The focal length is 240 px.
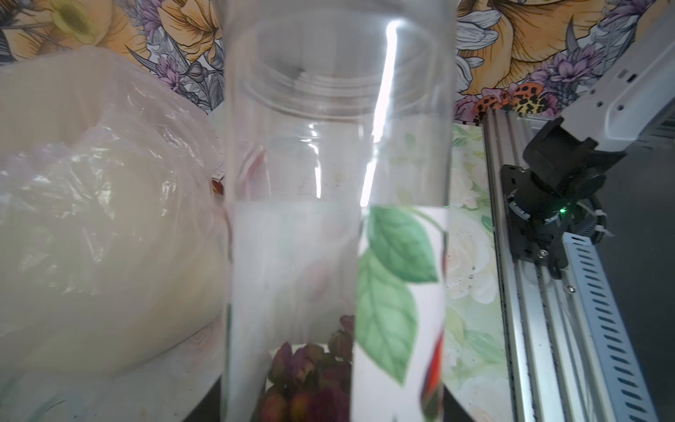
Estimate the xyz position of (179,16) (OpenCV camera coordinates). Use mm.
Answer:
(-361, -420, 566)

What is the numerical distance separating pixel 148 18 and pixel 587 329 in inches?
35.92

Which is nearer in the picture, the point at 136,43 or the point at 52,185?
the point at 52,185

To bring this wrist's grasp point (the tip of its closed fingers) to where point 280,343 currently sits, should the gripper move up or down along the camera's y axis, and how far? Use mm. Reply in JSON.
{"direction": "down", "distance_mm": 39}

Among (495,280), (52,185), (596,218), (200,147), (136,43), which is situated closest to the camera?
(52,185)

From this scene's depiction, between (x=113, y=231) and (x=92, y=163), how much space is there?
0.037m

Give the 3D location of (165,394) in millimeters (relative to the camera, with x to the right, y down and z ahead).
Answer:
(-194, 211, 280)

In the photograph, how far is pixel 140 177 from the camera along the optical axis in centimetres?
14.8

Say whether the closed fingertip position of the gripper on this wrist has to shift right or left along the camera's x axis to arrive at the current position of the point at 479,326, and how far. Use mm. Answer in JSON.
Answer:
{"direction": "right", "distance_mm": 197}

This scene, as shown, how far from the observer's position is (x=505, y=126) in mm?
569

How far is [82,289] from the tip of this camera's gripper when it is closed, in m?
0.145

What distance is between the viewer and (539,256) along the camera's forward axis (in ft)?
1.172

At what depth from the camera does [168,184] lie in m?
0.164

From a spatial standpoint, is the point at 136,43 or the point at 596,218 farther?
the point at 136,43

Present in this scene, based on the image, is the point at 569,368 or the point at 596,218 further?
the point at 596,218

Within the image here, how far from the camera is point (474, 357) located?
11.47 inches

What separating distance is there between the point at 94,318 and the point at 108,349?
0.124 meters

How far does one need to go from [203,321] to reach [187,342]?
0.043 meters

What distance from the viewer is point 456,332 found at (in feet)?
1.011

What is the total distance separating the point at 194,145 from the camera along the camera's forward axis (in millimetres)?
226

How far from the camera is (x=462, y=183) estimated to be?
466 millimetres

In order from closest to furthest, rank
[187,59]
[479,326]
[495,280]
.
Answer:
1. [479,326]
2. [495,280]
3. [187,59]

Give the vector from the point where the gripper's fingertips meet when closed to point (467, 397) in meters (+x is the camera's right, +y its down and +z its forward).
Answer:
(0.155, 0.155, 0.173)

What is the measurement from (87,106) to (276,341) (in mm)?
307

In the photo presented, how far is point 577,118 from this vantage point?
11.58 inches

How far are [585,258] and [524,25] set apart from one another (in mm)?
440

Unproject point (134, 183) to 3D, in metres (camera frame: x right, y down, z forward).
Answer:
(-0.120, -0.012, 0.145)
